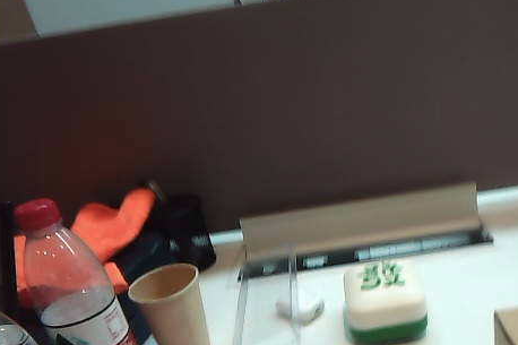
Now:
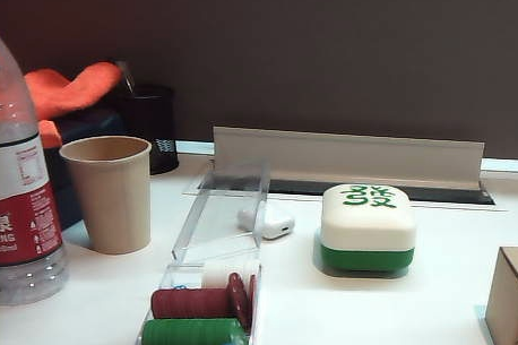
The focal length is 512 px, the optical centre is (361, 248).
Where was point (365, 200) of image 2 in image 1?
[379, 281]
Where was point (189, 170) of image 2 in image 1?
[227, 260]
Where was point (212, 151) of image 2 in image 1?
[241, 236]
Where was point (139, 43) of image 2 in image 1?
[164, 164]
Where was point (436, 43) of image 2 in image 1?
[415, 110]
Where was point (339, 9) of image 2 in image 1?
[326, 101]
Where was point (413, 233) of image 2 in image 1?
[423, 303]
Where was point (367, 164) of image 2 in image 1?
[376, 224]
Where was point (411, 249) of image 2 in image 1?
[424, 316]
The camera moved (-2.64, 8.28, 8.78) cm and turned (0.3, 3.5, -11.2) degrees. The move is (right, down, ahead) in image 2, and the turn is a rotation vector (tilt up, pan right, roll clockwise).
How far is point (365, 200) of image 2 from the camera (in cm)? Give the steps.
Match in image 1: (379, 281)
Lens distortion: small
With the camera's turn undone = (379, 281) rotated by (-0.3, -3.5, 11.2) degrees = (341, 284)
Shift in y = 284 - 200 = 84 px
Pixels from centre = 284 - 248 = 36 px
Depth = (focal length × move down - pixels from centre × move ahead) / shift = (512 × 8.28 - 36 × 8.78) / 84 = (4239.36 - 316.08) / 84 = 3923.28 / 84 = 46.7 cm
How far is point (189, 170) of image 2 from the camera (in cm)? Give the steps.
Match in image 1: (227, 260)
Lens distortion: small
With the camera's turn undone = (227, 260) rotated by (-0.3, -3.5, 11.2) degrees = (193, 233)
Shift in y = 233 - 170 = 63 px
Pixels from centre = 233 - 248 = -15 px
Depth = (focal length × move down - pixels from centre × move ahead) / shift = (512 × 8.28 - (-15) × 8.78) / 63 = (4239.36 - (-131.7)) / 63 = 4371.06 / 63 = 69.4 cm
